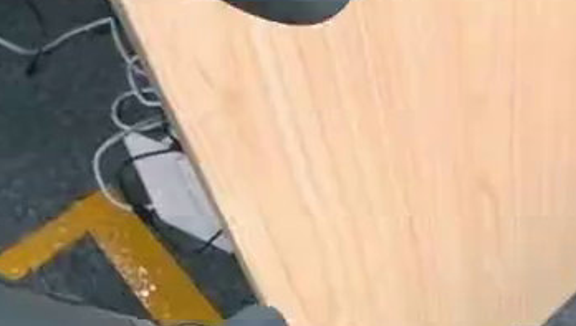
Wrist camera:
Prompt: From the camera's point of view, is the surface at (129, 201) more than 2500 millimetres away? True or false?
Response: false

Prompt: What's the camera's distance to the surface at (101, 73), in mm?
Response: Roughly 1220 millimetres from the viewpoint.

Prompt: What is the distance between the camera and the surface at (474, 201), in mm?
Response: About 523 millimetres from the camera.

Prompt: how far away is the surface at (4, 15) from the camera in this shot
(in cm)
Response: About 138.2 centimetres from the camera.

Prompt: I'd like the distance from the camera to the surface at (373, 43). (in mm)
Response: That's 380 millimetres.

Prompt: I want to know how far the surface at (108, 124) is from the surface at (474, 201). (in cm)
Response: Around 74.1 centimetres.

